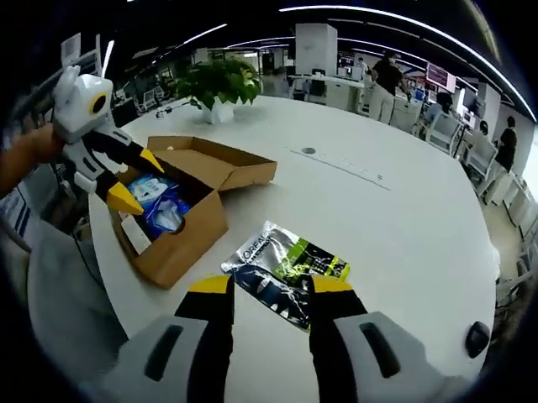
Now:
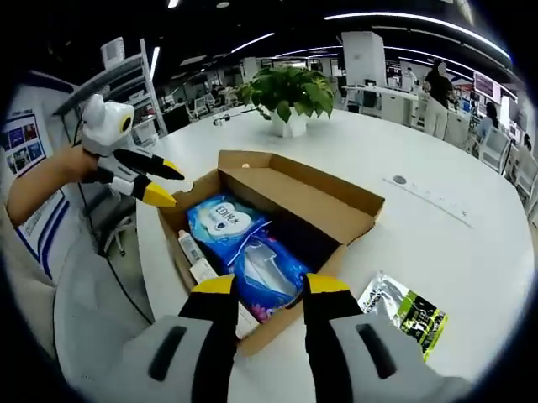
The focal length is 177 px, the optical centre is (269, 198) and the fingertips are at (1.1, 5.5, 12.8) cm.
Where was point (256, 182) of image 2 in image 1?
[173, 159]
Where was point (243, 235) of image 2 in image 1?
[158, 197]
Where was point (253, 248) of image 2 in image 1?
[164, 204]
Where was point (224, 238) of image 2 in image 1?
[147, 202]
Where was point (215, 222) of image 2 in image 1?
[143, 193]
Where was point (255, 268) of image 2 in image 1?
[163, 218]
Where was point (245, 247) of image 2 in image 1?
[158, 205]
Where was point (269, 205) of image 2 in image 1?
[176, 172]
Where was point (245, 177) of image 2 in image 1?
[166, 156]
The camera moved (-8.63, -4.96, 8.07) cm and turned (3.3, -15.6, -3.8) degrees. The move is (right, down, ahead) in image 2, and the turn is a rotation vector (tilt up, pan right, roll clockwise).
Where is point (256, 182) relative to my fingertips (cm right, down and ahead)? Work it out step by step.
Same point in image 1: (173, 159)
Lens distortion: too large to triangulate
Estimated depth ≈ 32.3 cm
Right of the camera = (x - centre x) * depth / focal length = (256 - 269) * 32.3 / 177 = -2.4 cm
Down from the camera = (y - centre y) * depth / focal length = (182 - 198) * 32.3 / 177 = -2.9 cm
Offset = (right, down, depth) - fingertips = (-2.4, -2.9, 32.3) - (1.1, 5.5, 12.8) = (-3.5, -8.4, 19.5) cm
Would the fingertips close on that exact spot? no
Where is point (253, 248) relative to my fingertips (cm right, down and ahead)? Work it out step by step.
Same point in image 1: (164, 204)
Lens distortion: large, but it has little effect on this depth
With the camera's turn undone = (164, 204) rotated by (-3.3, 15.6, 3.8) degrees = (221, 208)
Disparity in y = 208 - 248 = -40 px
Pixels from centre = 208 - 198 = 10 px
Depth = (focal length * move down - pixels from centre * move ahead) / disparity = (177 * (-4.96) - 10 * 8.07) / (-40) = (-877.92 - 80.7) / (-40) = -958.62 / (-40) = 24.0 cm
Right of the camera ≈ -2.3 cm
Down from the camera ≈ 7.0 cm
Offset = (right, down, depth) - fingertips = (-2.3, 7.0, 24.0) - (1.1, 5.5, 12.8) = (-3.4, 1.5, 11.2) cm
Would the fingertips close on that exact spot? no
